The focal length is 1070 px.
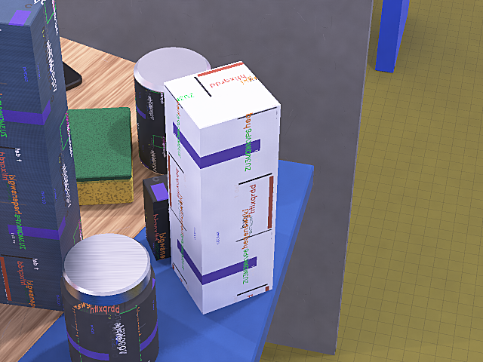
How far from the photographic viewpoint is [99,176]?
1.00 metres

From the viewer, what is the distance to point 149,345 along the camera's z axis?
852 millimetres

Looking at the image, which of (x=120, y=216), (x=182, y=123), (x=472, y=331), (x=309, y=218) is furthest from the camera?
(x=472, y=331)

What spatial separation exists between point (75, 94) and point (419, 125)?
118.8 centimetres

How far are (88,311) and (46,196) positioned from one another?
9.9 cm

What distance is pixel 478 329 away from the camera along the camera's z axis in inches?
70.50

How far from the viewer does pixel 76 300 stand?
2.655 ft

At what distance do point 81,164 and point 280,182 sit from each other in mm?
196

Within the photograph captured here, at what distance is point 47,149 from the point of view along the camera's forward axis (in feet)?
2.64

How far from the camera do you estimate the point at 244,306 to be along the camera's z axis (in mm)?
930

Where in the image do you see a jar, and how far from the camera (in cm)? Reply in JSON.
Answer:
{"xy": [109, 300], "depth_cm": 79.8}

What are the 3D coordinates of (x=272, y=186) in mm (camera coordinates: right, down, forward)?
(25, 5, 865)

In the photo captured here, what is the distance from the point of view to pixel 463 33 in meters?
2.49

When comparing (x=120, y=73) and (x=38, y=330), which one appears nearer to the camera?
(x=38, y=330)

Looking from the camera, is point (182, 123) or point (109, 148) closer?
point (182, 123)

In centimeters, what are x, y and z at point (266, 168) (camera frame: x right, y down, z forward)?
(2.0, -1.0, 84.8)

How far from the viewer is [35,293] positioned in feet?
2.99

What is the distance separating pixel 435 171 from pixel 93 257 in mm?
1377
